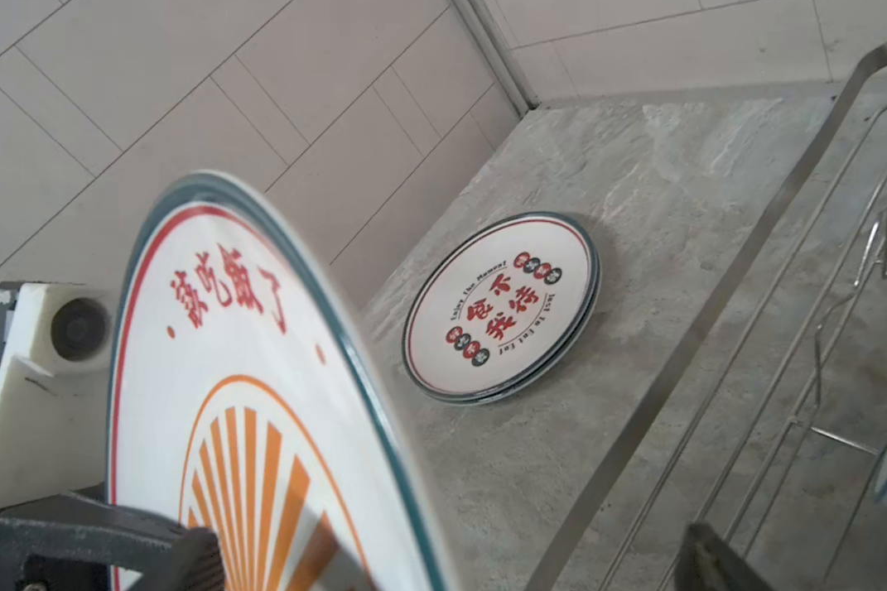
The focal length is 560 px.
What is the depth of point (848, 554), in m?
0.266
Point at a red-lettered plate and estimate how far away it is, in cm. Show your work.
Position in the image: (498, 314)
Opposite edges: (423, 388), (582, 228)
Size in pixels = √((582 - 423)² + (388 - 228)²) = 226 px
Real size ≈ 19.6 cm
Depth = focal length × real size / size in pixels = 560 × 19.6 / 226 = 48.6 cm
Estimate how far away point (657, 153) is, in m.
0.556
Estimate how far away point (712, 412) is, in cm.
35.3
